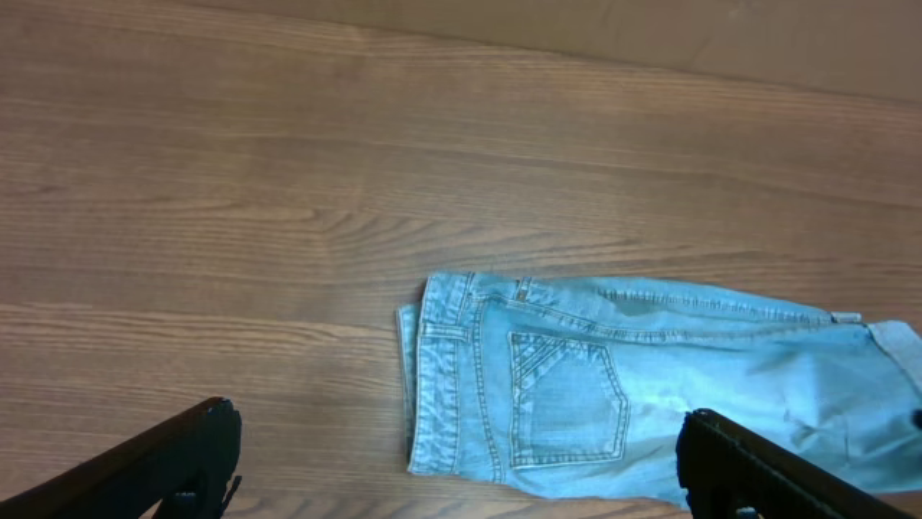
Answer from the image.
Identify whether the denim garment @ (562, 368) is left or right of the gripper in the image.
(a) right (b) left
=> (a)
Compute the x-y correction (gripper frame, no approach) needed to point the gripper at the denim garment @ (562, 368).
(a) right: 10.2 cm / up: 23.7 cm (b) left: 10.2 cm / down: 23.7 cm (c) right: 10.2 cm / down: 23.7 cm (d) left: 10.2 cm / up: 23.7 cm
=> (c)
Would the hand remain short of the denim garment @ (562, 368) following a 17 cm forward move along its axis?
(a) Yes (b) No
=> (a)
